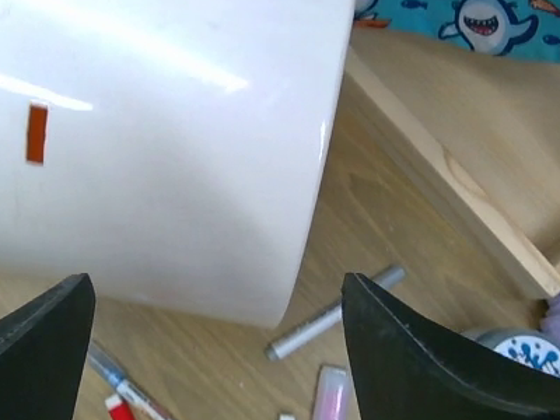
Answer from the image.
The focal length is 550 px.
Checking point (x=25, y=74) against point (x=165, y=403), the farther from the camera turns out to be point (x=165, y=403).
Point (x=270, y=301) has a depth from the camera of 0.241 m.
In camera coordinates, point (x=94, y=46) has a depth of 0.198 m.
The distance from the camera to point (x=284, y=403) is 0.417 m.
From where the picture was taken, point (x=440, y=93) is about 0.460 m away.
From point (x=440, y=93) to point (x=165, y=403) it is 0.330 m.
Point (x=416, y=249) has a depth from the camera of 0.443 m.
